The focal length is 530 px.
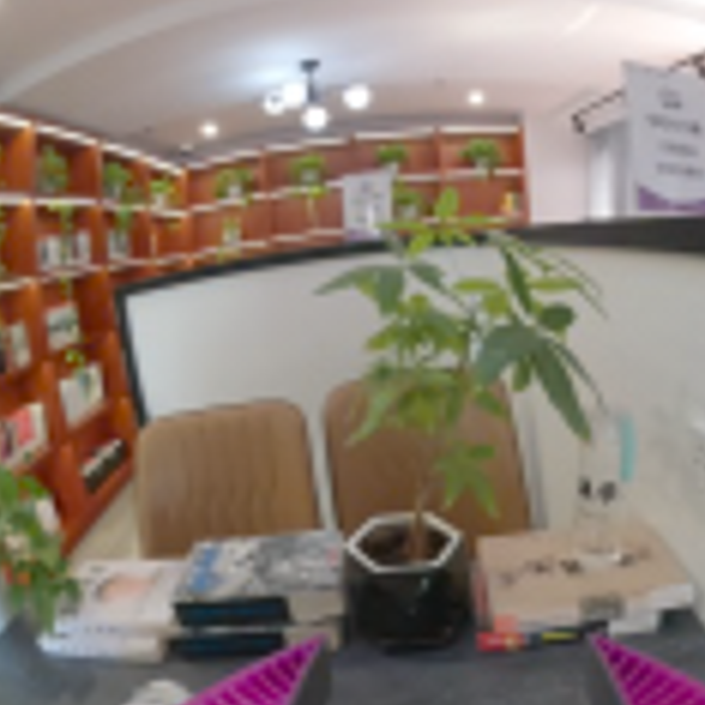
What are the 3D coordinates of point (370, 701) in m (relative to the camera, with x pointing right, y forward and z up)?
(0.005, 0.445, -0.345)

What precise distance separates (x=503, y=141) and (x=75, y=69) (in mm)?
3766

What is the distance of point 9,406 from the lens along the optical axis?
7.715 ft

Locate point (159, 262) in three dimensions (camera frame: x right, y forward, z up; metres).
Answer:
(-1.663, 4.267, 0.811)

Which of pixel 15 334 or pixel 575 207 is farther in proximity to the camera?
pixel 575 207

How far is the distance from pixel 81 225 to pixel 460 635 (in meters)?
3.455

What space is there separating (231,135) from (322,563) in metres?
4.562

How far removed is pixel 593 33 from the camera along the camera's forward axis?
2.178m

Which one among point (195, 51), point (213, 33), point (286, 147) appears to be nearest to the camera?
point (213, 33)

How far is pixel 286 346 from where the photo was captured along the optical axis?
162.3 cm

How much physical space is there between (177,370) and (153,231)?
2.881 m

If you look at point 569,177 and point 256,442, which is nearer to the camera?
point 256,442

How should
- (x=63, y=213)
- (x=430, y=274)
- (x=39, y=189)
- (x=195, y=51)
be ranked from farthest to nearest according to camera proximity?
(x=63, y=213), (x=39, y=189), (x=195, y=51), (x=430, y=274)

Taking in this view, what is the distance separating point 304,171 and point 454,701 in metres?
4.747

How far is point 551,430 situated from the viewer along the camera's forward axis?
1034 millimetres

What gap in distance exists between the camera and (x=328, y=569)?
0.558m

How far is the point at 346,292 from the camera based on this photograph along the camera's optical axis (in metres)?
1.584

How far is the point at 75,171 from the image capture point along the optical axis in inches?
117.67

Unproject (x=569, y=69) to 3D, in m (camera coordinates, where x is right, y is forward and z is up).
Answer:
(1.293, 2.888, 1.932)

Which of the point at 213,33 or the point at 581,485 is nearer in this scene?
the point at 581,485

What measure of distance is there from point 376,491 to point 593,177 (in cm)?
412.8

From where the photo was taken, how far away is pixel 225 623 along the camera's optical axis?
20.85 inches

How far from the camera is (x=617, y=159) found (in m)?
3.624
